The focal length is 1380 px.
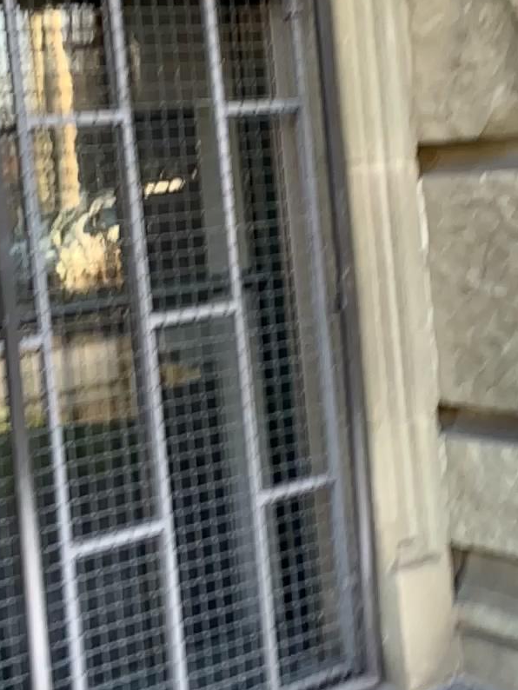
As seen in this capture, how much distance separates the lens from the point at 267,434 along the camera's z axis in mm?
2632

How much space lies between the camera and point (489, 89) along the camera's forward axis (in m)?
2.40

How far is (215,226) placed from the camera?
8.15 feet

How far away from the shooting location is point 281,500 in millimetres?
2675

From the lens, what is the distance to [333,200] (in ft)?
8.59

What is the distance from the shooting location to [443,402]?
2611 mm

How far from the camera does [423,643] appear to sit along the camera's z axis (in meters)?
2.69

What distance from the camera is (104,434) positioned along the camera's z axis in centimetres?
244

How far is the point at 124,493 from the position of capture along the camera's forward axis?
2.46 metres
